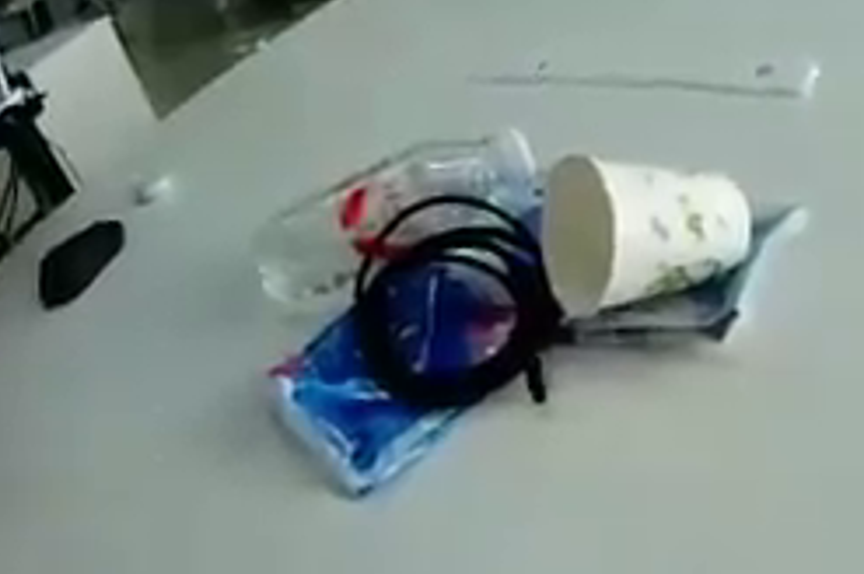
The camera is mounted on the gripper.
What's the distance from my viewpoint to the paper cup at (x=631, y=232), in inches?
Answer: ~11.9 inches
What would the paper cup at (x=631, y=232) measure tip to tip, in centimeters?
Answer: ~9.6 centimeters
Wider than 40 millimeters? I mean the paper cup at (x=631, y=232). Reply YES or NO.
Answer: YES
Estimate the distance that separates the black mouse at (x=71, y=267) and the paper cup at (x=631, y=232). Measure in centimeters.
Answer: ~50.4 centimeters
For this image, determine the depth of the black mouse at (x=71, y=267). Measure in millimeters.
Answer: ~541 millimeters
